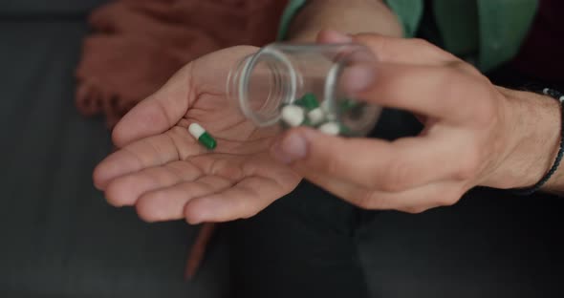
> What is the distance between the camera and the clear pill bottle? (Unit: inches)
16.4
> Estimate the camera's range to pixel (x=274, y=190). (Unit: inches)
17.0
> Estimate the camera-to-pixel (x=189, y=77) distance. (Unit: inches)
18.7
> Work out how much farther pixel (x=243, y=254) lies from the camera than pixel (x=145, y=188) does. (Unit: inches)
5.4
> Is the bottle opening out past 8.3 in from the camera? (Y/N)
Y
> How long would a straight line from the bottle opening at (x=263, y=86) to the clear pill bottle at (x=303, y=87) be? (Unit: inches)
1.0
